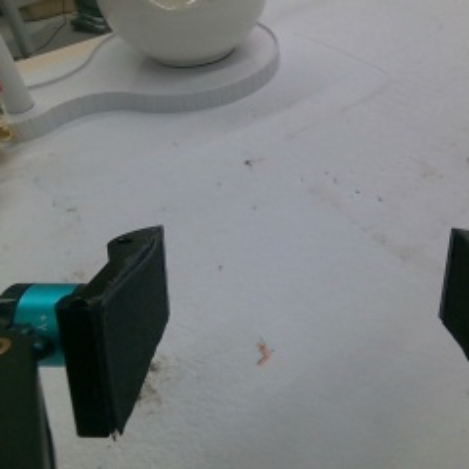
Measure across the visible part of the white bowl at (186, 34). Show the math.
Real size ~ 10.3 cm
Opposite edges: (116, 33), (249, 33)
Size in the image = 249 - 116 = 133 px
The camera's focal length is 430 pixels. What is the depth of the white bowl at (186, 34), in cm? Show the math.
Distance from the camera = focal length * real size / size in the image = 430 * 10.3 / 133 = 33.3 cm
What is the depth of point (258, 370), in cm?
18.4
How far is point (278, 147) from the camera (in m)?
0.293
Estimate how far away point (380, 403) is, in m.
0.172
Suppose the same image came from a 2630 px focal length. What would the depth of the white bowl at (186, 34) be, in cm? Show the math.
Distance from the camera = focal length * real size / size in the image = 2630 * 10.3 / 133 = 203.7 cm
